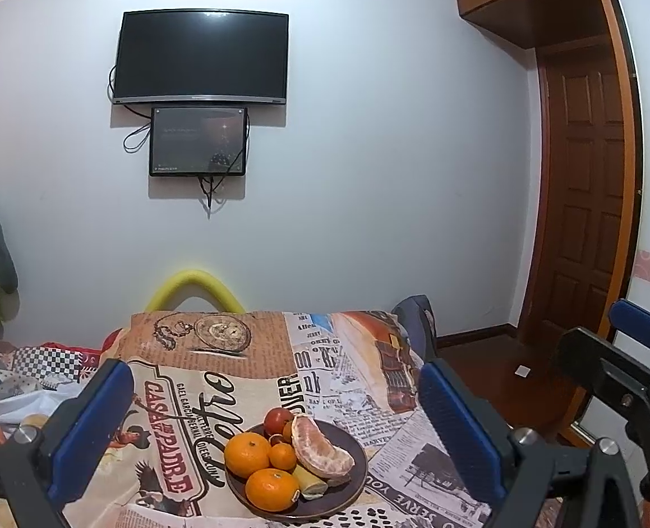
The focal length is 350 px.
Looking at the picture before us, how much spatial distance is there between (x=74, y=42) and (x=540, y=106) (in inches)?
105.08

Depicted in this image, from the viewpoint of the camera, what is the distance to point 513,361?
1880mm

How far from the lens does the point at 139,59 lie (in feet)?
3.483

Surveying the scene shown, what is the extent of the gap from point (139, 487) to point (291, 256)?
1284 millimetres

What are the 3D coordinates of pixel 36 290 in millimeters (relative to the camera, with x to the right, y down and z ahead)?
(-1308, 128, 1164)

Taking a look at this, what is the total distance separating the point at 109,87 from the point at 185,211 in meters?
0.663

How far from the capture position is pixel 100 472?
0.311 meters

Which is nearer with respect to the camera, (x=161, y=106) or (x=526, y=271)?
(x=161, y=106)

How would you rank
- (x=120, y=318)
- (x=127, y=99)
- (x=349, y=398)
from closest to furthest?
(x=349, y=398) → (x=127, y=99) → (x=120, y=318)

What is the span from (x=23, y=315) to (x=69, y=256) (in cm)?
42.3

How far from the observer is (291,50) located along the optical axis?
1.331m

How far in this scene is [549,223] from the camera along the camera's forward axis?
188.5 cm

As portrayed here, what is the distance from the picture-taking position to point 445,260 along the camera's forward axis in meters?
1.880

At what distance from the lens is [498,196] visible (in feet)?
6.337

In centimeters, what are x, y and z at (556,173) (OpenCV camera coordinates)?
(151.0, -56.2, 179.5)

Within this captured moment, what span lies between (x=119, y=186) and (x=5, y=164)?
0.606 meters

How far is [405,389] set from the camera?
632 millimetres

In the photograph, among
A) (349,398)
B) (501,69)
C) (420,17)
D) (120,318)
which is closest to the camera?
(349,398)

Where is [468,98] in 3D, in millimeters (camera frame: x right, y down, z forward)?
(854, -933, 1698)

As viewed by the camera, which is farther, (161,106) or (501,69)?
(501,69)

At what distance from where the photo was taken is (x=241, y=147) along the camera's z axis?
4.258 feet

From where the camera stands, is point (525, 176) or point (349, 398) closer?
point (349, 398)

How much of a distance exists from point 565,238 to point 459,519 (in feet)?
6.711
